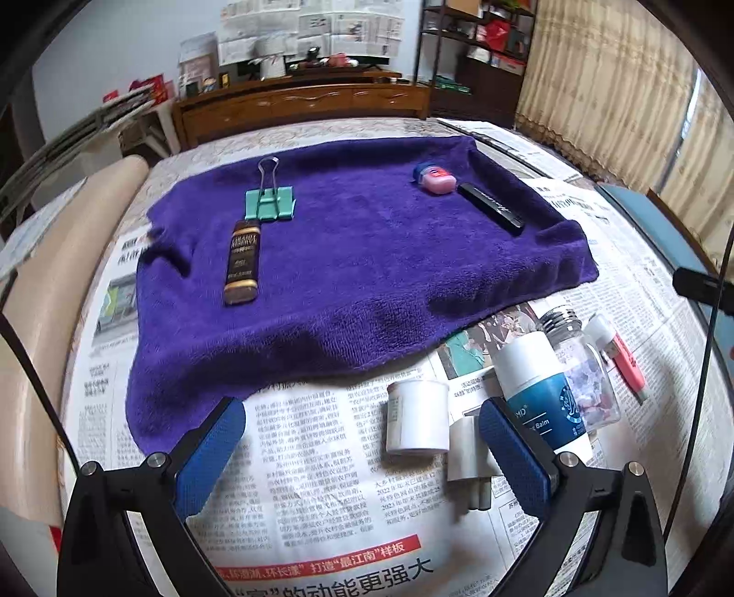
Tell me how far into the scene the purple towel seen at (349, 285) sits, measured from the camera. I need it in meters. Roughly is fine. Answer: It's about 0.18 meters away.
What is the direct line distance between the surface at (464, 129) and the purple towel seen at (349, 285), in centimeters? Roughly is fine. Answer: Best guess: 46 centimeters.
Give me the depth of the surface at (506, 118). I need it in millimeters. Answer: The camera is 1948 millimeters from the surface at (506, 118).
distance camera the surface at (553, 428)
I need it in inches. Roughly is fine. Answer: Somewhere near 4 inches.
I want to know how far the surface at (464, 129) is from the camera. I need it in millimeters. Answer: The depth is 421 millimeters.
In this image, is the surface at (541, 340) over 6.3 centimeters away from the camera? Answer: Yep.
